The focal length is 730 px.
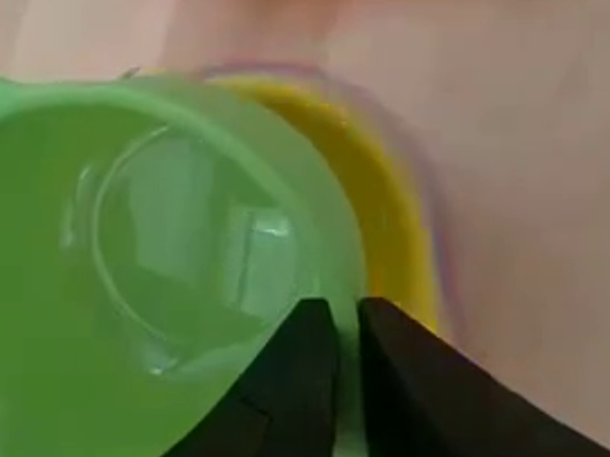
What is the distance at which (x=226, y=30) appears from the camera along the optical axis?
210mm

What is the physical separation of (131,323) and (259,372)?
7.2 centimetres

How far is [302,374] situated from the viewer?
0.078m

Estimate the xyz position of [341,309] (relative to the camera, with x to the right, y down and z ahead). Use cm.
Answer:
(0.5, 1.1, 10.1)

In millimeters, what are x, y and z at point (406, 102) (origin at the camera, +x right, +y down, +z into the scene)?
(28, -35, 202)

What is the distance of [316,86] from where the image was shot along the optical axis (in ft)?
0.676

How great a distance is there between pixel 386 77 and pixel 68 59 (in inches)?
3.77

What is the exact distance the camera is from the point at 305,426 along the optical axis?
6.7 cm

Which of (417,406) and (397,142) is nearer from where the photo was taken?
(417,406)

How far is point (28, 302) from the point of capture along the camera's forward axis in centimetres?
13.7

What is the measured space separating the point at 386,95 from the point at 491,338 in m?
0.072

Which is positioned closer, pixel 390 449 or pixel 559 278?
pixel 390 449

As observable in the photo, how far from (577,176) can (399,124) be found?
4.9 cm

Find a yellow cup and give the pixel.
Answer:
(370,187)

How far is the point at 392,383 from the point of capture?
7.9 centimetres

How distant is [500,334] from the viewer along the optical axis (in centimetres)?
19.8

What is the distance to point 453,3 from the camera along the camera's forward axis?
200 millimetres
